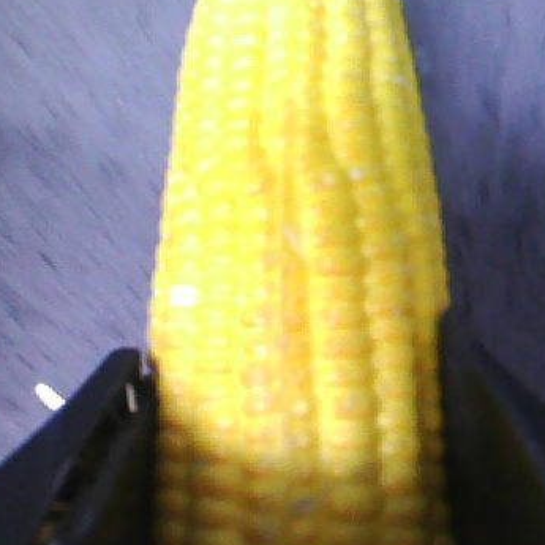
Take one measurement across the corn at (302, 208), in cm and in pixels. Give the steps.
Physical size ≈ 4.1 cm
Opposite edges: (164, 212), (438, 206)
Size in the image = sqrt((438 - 164)^2 + (212 - 206)^2) = 274 px
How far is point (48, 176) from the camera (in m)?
0.21
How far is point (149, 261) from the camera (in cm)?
20.0
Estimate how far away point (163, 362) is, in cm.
10.4
